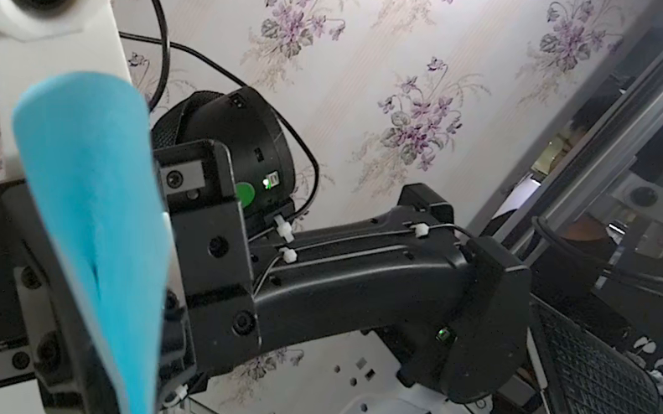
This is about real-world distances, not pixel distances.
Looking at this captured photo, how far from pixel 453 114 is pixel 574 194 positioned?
0.550ft

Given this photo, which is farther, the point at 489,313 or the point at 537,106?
the point at 537,106

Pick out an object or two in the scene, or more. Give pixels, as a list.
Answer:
- paper [97, 207]

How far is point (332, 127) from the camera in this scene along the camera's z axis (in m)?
0.821

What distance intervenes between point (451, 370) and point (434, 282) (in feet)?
0.225

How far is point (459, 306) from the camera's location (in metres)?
0.438

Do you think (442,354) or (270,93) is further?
(270,93)

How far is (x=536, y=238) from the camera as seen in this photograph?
2.806ft

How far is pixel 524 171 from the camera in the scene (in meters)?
0.941

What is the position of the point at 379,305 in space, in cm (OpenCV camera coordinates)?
(2.5, 5.7, 39.3)

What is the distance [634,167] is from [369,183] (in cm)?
31.1

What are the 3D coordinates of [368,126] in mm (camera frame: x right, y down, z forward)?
(43, -106, 838)

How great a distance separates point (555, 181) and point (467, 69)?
17.4 cm

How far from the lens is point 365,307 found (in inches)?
15.23

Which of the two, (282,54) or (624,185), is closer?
(282,54)

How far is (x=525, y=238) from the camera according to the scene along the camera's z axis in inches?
34.11

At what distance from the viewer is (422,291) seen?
411mm

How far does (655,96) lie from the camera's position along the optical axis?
82.8cm
